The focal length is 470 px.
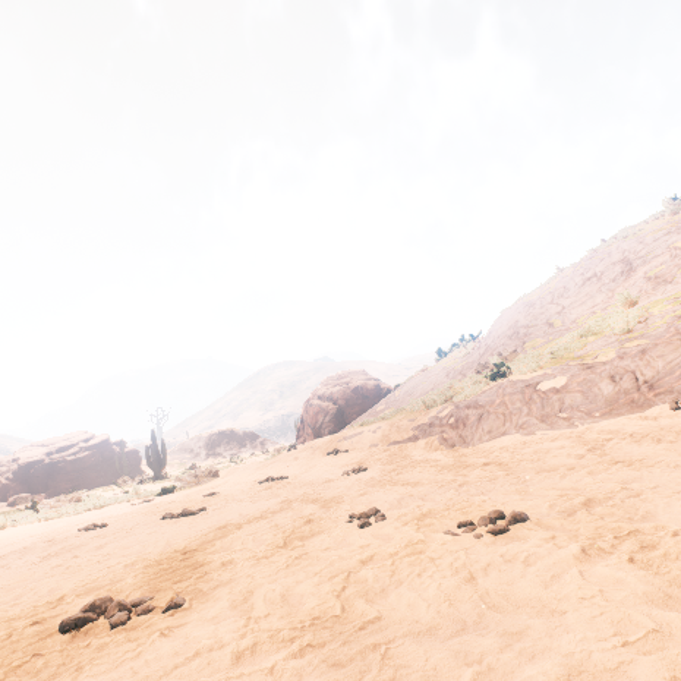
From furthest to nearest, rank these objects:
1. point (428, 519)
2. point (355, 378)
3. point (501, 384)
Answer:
point (355, 378), point (501, 384), point (428, 519)

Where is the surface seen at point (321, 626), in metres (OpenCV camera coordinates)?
(-0.10, 1.50, 2.29)

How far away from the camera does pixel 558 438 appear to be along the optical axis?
25.1 ft

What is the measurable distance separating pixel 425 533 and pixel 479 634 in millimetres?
1953

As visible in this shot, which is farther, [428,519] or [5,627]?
[428,519]

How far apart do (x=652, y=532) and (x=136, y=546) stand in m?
5.33

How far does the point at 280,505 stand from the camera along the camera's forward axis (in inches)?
261

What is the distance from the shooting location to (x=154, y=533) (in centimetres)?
618

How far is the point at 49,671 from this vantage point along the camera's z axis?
2248 mm

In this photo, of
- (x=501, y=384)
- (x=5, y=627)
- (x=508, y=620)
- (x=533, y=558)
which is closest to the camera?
(x=508, y=620)

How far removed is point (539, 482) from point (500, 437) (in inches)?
157

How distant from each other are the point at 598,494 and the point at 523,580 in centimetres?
212

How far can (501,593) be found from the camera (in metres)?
2.35

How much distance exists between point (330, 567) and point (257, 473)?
937 cm

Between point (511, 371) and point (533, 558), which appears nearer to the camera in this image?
point (533, 558)

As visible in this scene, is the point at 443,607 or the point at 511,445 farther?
the point at 511,445

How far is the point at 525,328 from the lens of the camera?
14.2 m

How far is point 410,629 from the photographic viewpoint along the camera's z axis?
6.85ft

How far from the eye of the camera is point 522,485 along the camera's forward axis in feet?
16.9

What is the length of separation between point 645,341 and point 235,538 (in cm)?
805

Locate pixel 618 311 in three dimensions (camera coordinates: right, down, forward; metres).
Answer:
(6.19, -0.55, 11.09)

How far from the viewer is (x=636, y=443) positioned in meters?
6.13

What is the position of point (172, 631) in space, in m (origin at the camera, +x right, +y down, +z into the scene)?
(-0.99, 1.73, 2.53)
